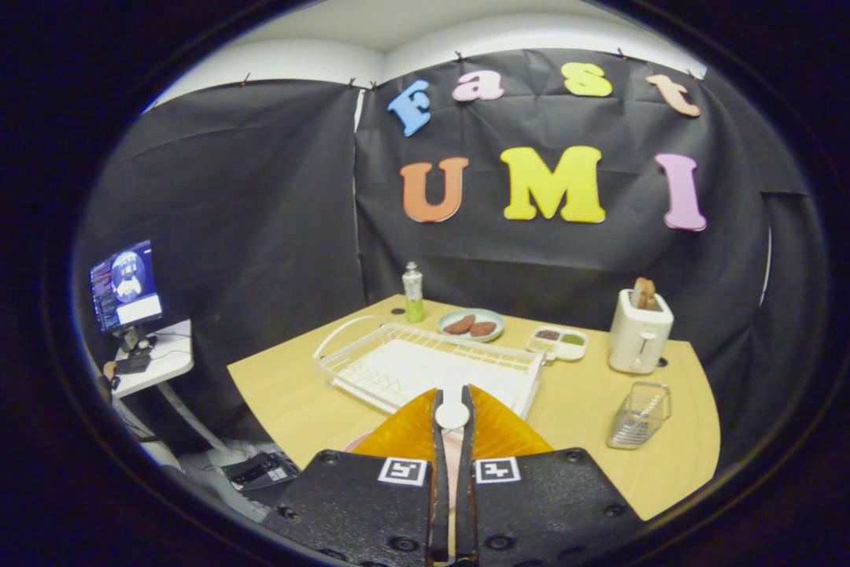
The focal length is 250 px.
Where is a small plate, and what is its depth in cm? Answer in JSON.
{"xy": [487, 316], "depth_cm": 81.1}
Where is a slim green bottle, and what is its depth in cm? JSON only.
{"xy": [413, 276], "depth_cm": 74.7}
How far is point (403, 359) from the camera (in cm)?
55.2
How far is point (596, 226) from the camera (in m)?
0.70
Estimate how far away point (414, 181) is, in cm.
96.6
